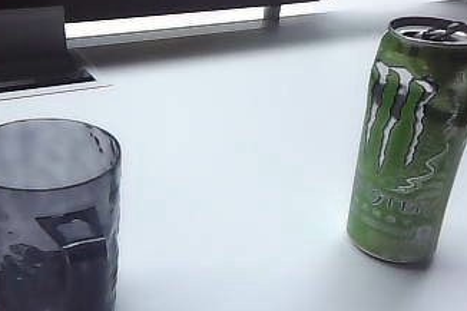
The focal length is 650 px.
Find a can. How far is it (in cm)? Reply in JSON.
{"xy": [429, 65], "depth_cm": 34.1}
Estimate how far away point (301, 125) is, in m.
0.591
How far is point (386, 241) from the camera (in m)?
0.396
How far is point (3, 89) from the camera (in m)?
0.631
